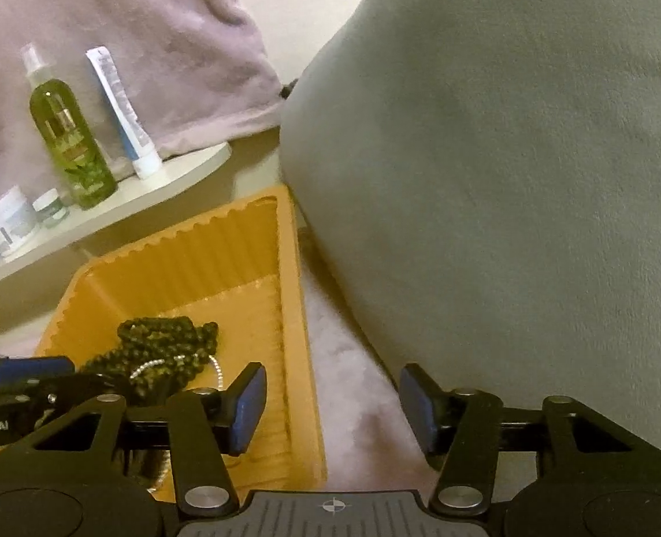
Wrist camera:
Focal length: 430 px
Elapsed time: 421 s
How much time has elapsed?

421 seconds

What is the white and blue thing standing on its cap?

It is a squeeze tube, like one for cream or toothpaste.

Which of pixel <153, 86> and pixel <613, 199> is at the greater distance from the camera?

pixel <153, 86>

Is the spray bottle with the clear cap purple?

No, it's green.

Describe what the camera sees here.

A gripper with two dark jaws is in front of a plastic tray holding beads. A big, soft grey object fills the right side, and toiletries stand on a pale shelf at the upper left. Pinkish fabric hangs behind the shelf.

